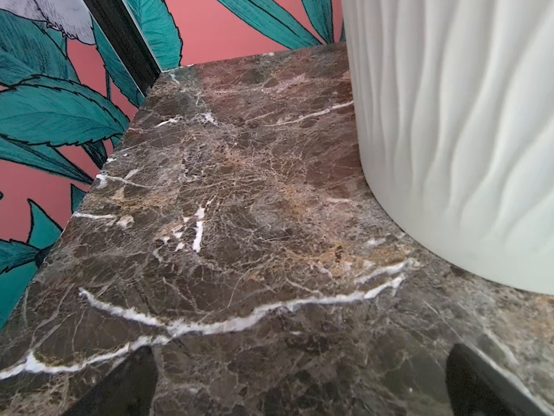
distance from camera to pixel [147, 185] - 28.2cm
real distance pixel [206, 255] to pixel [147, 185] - 10.5cm
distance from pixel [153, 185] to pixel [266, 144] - 10.9cm
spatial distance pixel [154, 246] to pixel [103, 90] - 26.7cm
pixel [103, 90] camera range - 39.6cm
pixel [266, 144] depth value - 27.6cm
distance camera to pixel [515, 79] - 7.7cm
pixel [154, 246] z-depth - 23.9cm
